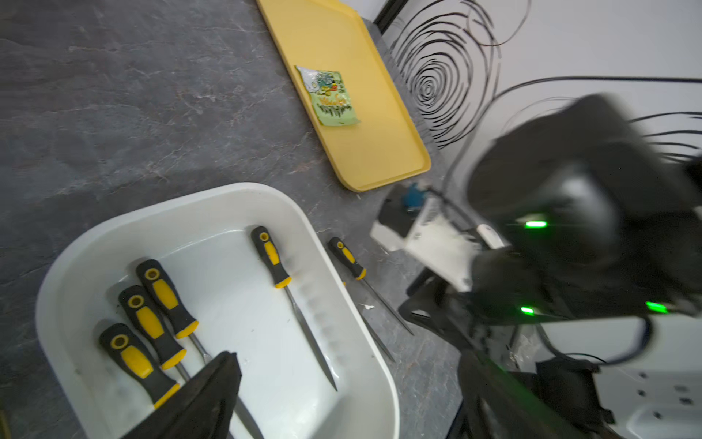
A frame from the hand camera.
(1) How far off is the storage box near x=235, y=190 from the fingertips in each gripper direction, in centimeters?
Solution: The move is 8.9 cm to the left, 2.2 cm up and 12.0 cm forward.
